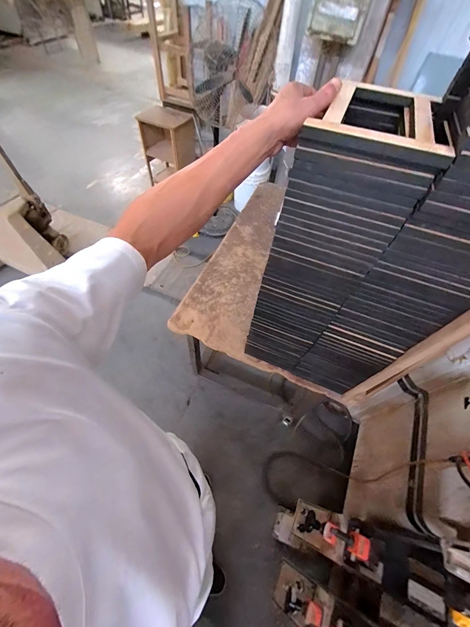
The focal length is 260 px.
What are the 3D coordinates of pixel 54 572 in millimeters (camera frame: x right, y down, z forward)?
(-102, 146, 147)

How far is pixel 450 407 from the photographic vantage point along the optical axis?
0.867m

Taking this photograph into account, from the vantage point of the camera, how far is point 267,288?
0.611 meters

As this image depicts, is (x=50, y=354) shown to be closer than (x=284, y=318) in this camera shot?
Yes

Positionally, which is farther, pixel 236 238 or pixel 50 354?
pixel 236 238

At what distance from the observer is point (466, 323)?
45.3 centimetres

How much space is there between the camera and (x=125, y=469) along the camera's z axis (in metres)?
0.226

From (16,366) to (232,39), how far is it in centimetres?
203.8

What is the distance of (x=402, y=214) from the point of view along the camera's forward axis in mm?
379

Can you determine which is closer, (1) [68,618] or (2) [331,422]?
(1) [68,618]

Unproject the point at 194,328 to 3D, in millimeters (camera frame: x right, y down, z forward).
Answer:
(-153, 59, 996)

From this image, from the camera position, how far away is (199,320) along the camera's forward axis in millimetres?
1014

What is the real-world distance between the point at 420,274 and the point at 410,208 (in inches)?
5.16

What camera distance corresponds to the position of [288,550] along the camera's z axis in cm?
116.9

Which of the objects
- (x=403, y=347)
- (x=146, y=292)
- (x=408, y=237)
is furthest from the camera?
(x=146, y=292)

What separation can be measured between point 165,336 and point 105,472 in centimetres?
150.9

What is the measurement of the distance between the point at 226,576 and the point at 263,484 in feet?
1.332

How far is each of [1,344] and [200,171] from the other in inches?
12.27

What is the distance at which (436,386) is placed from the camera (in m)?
0.956

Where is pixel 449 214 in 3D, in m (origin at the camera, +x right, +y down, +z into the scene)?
(0.287, -0.133, 0.349)

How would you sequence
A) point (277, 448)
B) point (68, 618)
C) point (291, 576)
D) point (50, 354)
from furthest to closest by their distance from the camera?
point (277, 448), point (291, 576), point (50, 354), point (68, 618)

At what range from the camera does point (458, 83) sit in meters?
0.401

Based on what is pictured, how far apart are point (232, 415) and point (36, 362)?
1.409 meters
